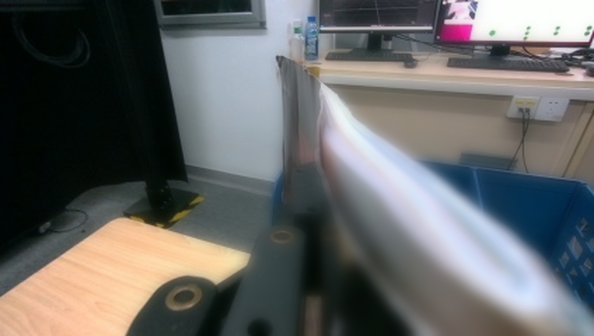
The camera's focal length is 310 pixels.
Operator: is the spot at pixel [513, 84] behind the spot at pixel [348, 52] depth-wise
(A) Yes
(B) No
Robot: B
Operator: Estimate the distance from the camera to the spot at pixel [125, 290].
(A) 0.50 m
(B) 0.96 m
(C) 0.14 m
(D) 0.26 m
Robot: A
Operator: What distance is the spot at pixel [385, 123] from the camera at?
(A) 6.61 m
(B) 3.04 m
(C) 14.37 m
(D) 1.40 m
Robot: D
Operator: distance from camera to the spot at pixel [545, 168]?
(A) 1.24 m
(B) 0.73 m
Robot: A
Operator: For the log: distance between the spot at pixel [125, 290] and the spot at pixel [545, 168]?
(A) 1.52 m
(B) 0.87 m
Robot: A
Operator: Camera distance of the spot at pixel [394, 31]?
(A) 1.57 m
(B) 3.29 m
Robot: A
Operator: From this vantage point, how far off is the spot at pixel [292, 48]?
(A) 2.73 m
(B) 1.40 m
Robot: B
